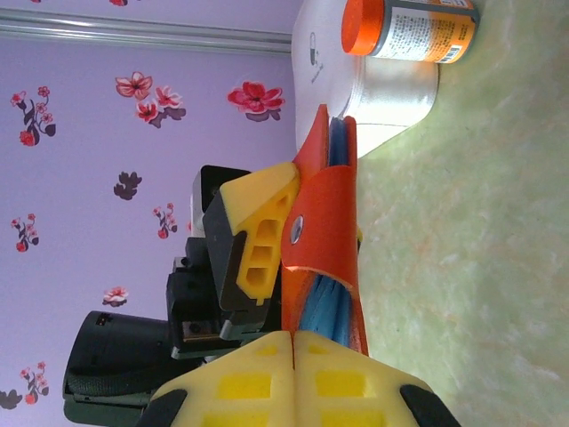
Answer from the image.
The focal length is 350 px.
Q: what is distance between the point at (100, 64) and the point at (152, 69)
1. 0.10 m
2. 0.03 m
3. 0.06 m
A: 1
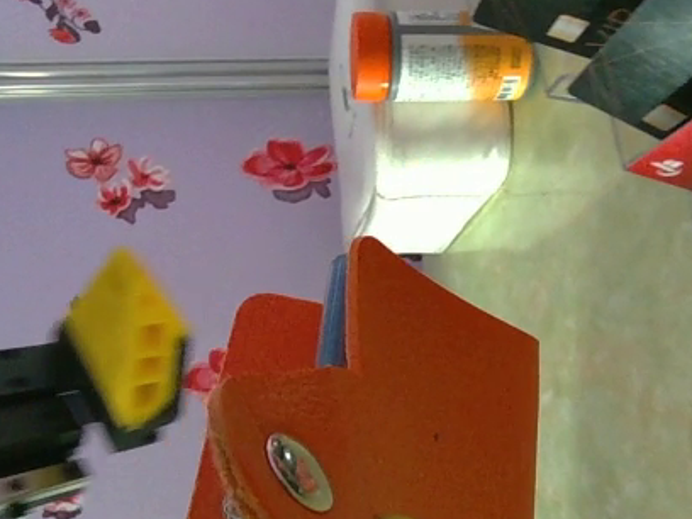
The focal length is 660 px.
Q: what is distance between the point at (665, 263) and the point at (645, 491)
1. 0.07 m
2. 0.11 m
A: 2
